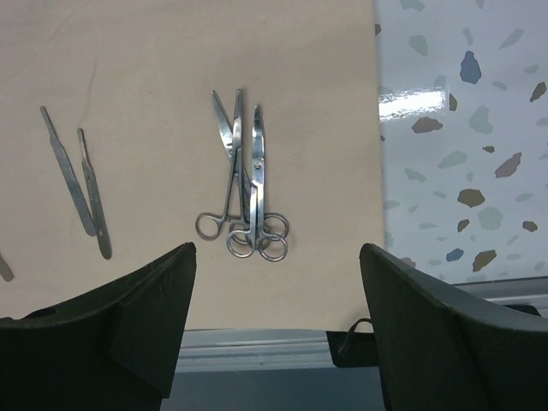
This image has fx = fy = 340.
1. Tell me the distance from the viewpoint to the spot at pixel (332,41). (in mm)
About 222 mm
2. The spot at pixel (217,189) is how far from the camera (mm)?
About 288 mm
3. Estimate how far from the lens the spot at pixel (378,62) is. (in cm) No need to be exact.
About 23 cm
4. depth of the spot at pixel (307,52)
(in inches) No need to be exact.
About 9 in
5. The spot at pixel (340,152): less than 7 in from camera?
Nope
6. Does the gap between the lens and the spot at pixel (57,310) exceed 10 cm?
Nope
